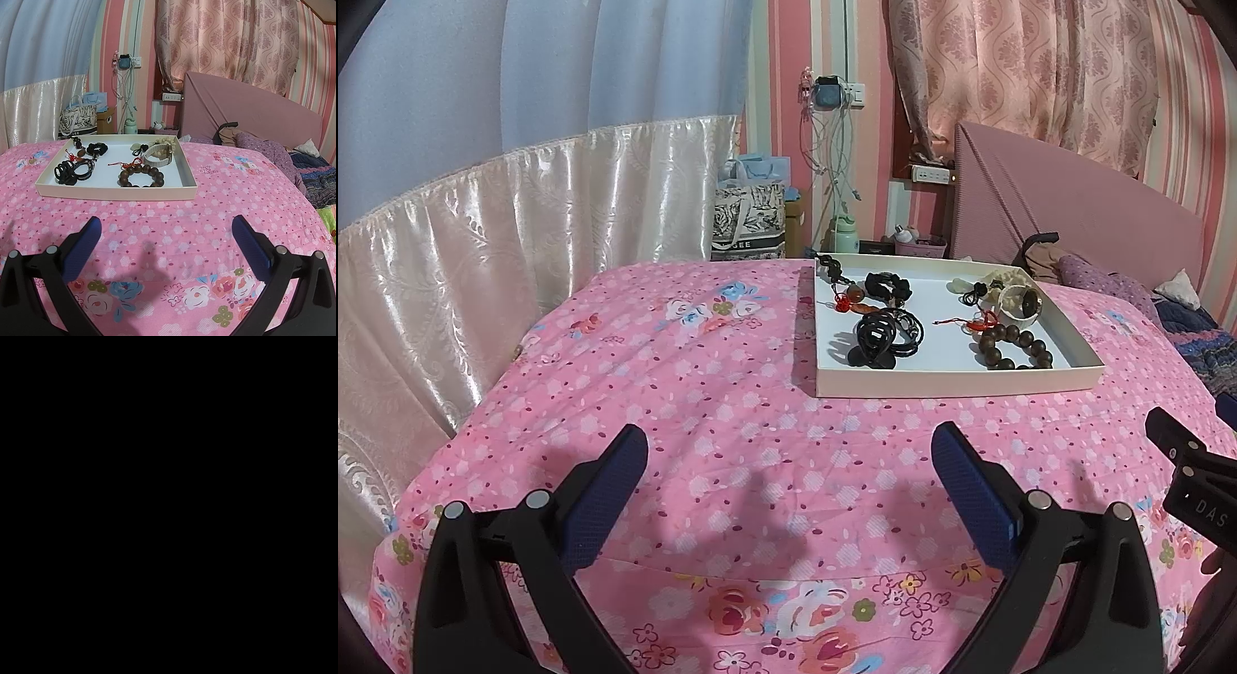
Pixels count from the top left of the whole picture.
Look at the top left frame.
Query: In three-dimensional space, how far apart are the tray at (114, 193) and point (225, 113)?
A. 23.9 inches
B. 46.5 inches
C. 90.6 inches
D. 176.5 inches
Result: B
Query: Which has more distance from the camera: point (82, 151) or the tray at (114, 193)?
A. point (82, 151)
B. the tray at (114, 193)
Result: A
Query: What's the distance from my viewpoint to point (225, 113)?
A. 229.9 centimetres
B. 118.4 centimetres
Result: B
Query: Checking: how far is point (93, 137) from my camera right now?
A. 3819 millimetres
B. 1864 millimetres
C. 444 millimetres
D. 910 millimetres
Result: C
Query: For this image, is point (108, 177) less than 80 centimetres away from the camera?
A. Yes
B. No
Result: A
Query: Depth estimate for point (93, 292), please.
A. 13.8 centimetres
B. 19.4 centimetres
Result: A
